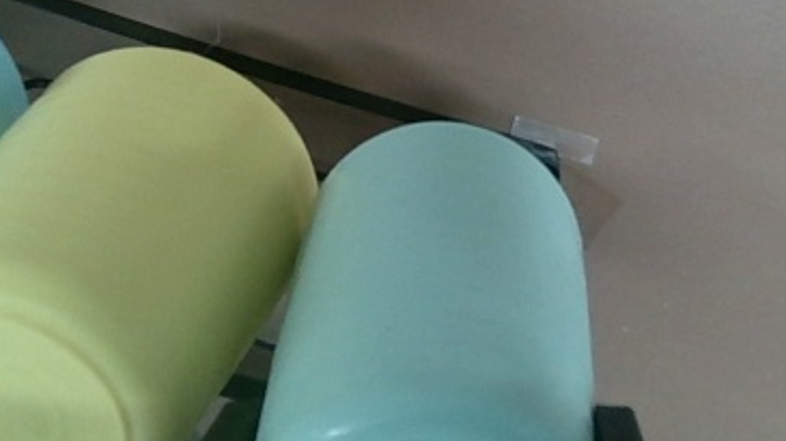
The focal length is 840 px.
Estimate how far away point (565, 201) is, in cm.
19.4
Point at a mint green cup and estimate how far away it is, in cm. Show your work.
Position in the image: (427, 358)
Edges: (268, 389), (593, 389)
Apparent size = 593 - 268 = 325 px
Actual size ≈ 5.5 cm
Distance from the camera = focal length * actual size / apparent size = 840 * 5.5 / 325 = 14.2 cm
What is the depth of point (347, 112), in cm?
27.9
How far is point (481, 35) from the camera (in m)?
0.275
